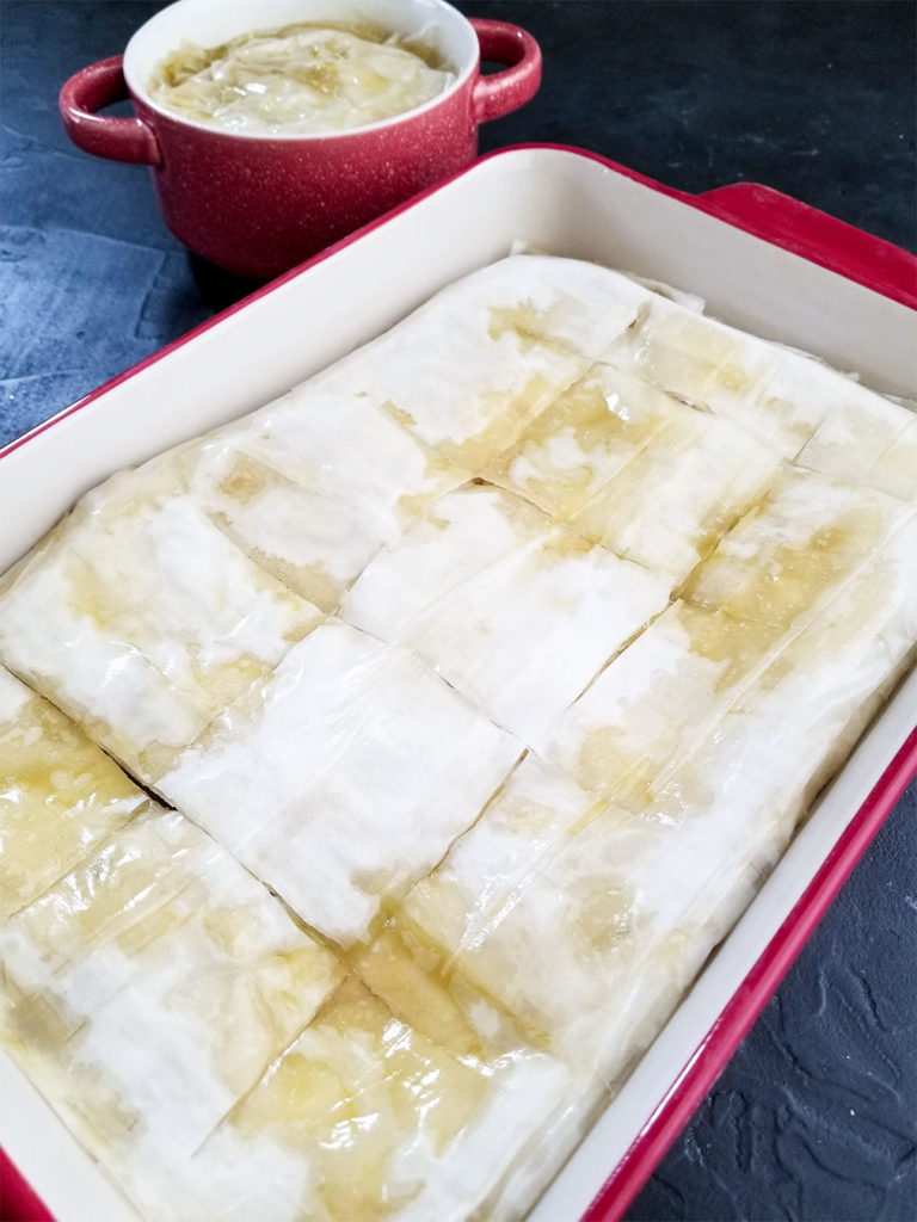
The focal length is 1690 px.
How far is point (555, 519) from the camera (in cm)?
49.4
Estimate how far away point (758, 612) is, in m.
0.466
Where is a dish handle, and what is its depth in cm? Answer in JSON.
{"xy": [102, 125], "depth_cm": 54.2}
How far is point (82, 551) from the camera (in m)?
0.473
